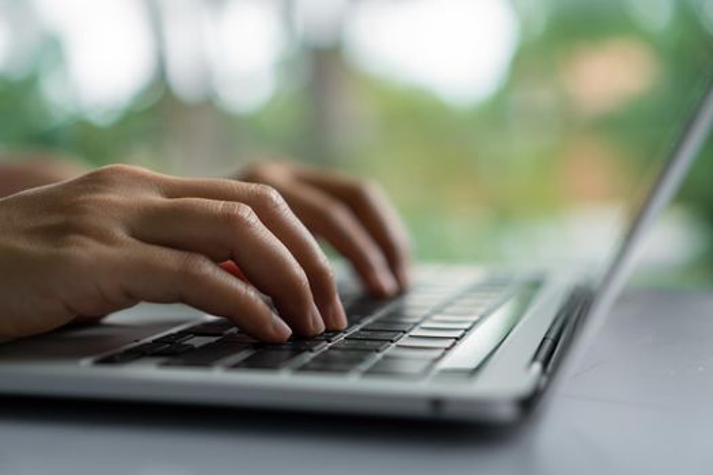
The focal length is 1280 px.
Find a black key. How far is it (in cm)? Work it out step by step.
Position in the image: (208, 354)
Edges: (163, 364), (250, 345)
Span in pixels = sqrt((250 - 163)**2 + (364 - 345)**2) = 89 px
Actual span ~ 2.5 cm
Depth = focal length * actual span / span in pixels = 1280 * 2.5 / 89 = 36.0 cm
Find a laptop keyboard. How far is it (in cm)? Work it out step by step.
Position in the image: (366, 338)
Edges: (97, 363), (512, 318)
Span in pixels = sqrt((512 - 97)**2 + (363 - 318)**2) = 417 px
Actual span ~ 12.3 cm
Depth = focal length * actual span / span in pixels = 1280 * 12.3 / 417 = 37.8 cm
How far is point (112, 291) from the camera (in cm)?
36.4
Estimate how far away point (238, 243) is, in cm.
37.7
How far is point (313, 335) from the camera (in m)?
0.39
